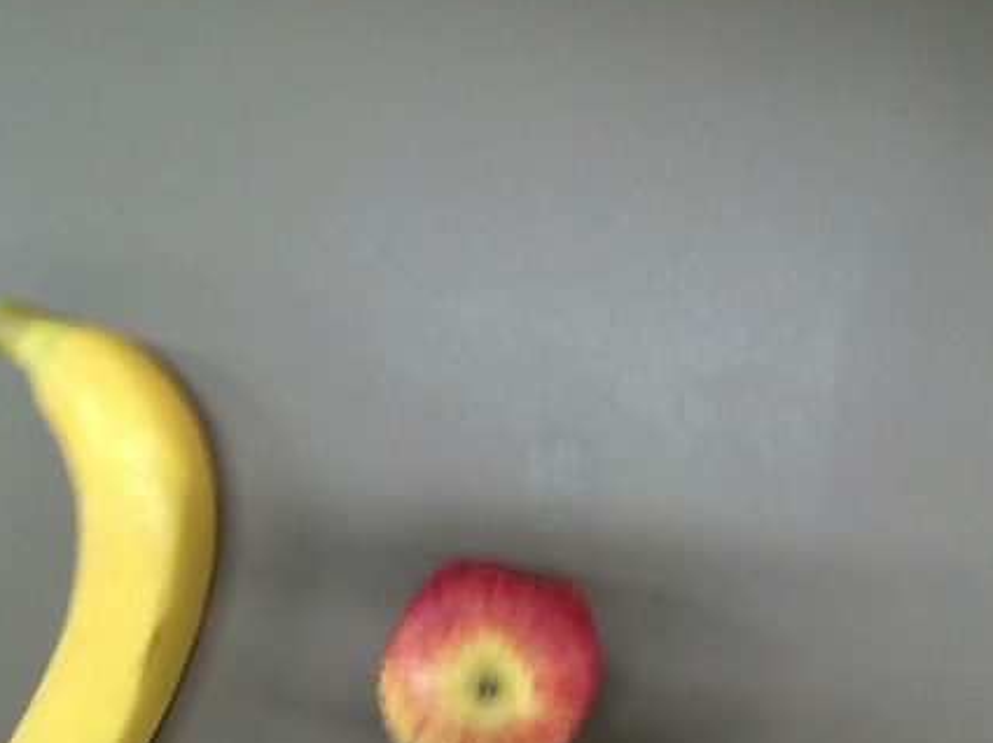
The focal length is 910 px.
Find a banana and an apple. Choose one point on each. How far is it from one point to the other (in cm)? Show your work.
Banana: pixel (125, 421), depth ~ 28.7 cm
Apple: pixel (494, 662), depth ~ 26.4 cm
Difference in the image plane ~ 14.1 cm
Depth difference = 28.7 - 26.4 = 2.3 cm
Total distance = sqrt(difference in the image plane**2 + depth difference**2) = sqrt(14.1**2 + 2.3**2) = 14.3 cm
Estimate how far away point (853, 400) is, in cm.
31.9
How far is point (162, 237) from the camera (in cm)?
31.0
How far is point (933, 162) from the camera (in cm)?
31.6
